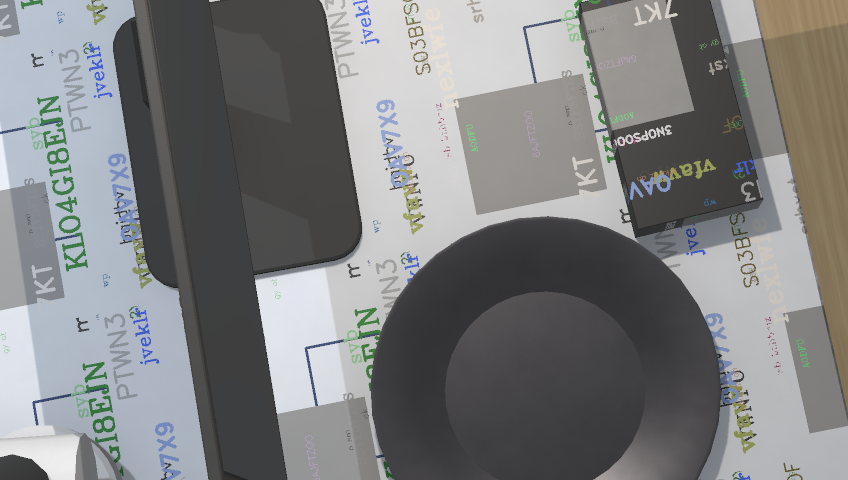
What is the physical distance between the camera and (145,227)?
1.711 metres

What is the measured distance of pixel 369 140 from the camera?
1.723 meters

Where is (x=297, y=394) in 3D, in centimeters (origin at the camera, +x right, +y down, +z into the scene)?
(-9.7, 11.9, 169.5)

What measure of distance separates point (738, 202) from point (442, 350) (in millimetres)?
251

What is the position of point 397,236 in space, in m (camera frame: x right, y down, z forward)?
(-0.021, -0.003, 1.710)

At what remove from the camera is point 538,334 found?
1.690 meters

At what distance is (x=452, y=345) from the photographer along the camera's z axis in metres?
1.691

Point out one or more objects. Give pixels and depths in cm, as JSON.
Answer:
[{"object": "plate", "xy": [545, 361], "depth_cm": 168.6}]

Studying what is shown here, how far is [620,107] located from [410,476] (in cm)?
32.2

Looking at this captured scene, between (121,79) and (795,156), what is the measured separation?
96.8 cm

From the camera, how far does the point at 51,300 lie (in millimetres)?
1715

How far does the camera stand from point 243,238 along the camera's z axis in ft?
5.213

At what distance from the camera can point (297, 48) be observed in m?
1.727

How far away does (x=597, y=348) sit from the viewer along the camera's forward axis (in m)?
1.686

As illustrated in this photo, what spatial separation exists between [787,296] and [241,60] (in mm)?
462
